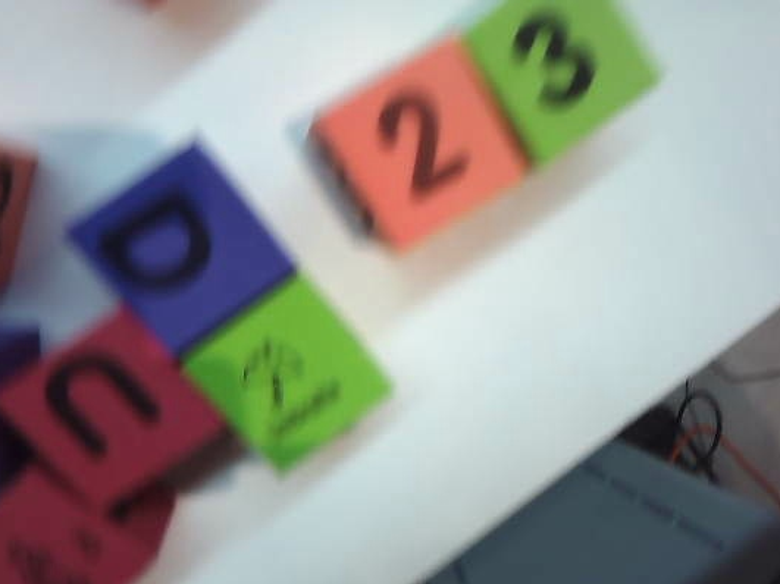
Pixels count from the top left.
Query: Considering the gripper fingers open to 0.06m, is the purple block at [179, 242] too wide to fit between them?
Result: nope
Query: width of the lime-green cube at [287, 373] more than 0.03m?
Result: yep
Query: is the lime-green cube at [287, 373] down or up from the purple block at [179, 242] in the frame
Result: down
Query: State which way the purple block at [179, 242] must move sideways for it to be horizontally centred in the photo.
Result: right
